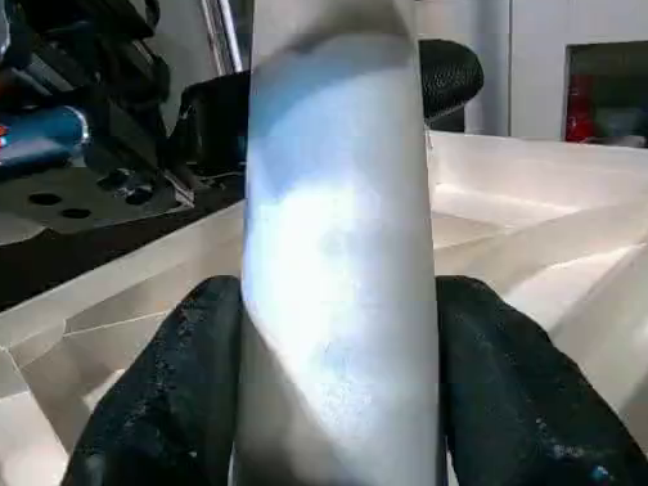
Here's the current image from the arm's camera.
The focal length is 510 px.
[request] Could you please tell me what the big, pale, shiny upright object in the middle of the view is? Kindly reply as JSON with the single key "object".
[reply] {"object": "tube"}
[request] distance camera the white tube seen at 332,286
In centimetres, please. Leave out the unit.
[reply] 8.8
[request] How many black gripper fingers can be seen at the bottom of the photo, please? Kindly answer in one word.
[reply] Two
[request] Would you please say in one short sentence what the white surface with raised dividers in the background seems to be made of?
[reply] It seems to be made of white plastic.
[request] What is the direct line distance between the surface at 365,255 and the white tube seen at 332,286, in centimetres? Leave out the unit.
[reply] 0.8
[request] Where along the depth axis is the surface at 271,468, counting from the camera, in centimetres? Leave out the unit.
[reply] 8.2
[request] the depth at the surface at 374,250, in centimetres? Leave out the unit.
[reply] 9.1
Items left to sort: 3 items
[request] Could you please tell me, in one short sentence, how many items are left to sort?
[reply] There are 3 items left to sort.
